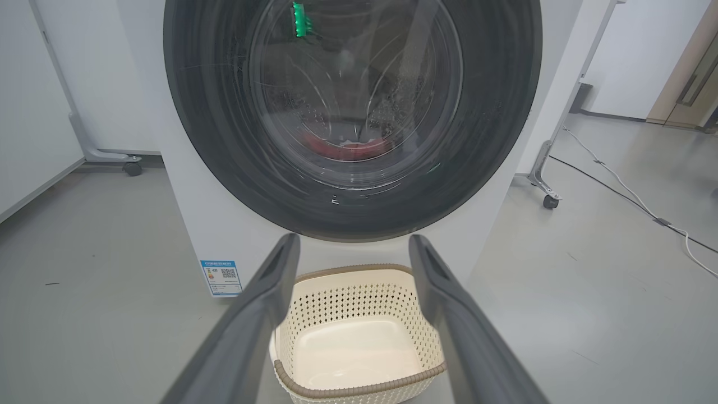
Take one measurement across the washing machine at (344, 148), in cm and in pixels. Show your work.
Physical size ~ 56.9 cm
Endpoints: (160, 148), (521, 148)
Apparent size = 521 - 160 = 361 px
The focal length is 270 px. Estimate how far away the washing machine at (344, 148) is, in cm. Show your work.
Distance from the camera = focal length * physical size / apparent size = 270 * 56.9 / 361 = 42.6 cm
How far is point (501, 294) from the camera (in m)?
0.713
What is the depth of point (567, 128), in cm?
219.9
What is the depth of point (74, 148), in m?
0.926
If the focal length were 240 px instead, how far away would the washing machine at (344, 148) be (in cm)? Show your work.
Distance from the camera = focal length * physical size / apparent size = 240 * 56.9 / 361 = 37.8 cm
